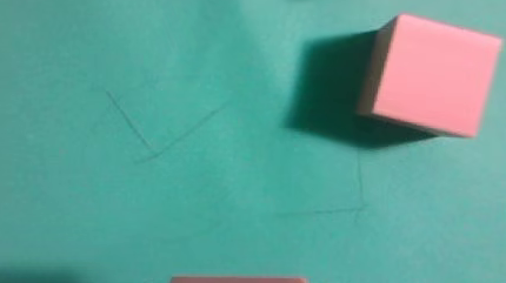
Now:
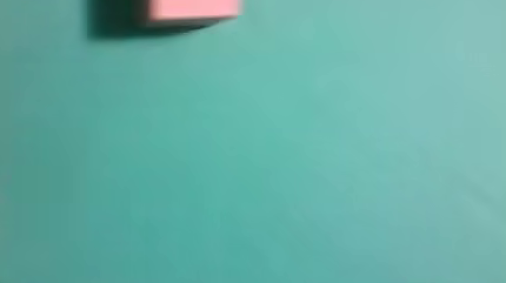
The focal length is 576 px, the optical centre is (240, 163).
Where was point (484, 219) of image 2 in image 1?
out of view
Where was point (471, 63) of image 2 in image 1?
out of view
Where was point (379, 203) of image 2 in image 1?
out of view
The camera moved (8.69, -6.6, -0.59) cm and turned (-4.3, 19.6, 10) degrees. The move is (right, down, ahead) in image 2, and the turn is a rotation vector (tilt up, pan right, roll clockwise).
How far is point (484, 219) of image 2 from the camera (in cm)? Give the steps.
Same point in image 1: out of view, so can't triangulate
Estimated depth ≈ 29.3 cm
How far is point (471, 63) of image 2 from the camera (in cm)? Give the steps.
Same point in image 1: out of view, so can't triangulate
Estimated depth ≈ 27.8 cm
